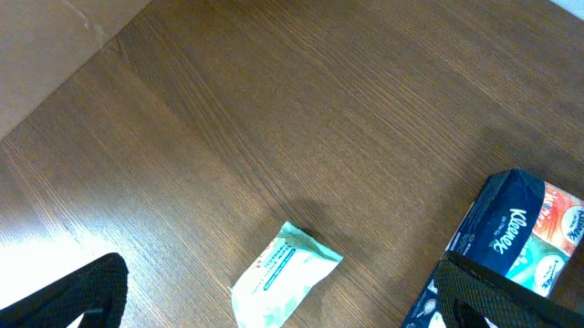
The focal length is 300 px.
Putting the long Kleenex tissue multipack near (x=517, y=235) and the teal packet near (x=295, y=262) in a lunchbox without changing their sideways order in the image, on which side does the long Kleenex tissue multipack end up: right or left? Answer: Right
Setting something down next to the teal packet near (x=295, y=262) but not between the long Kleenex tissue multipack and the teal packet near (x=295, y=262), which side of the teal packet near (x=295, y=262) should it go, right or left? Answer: Left
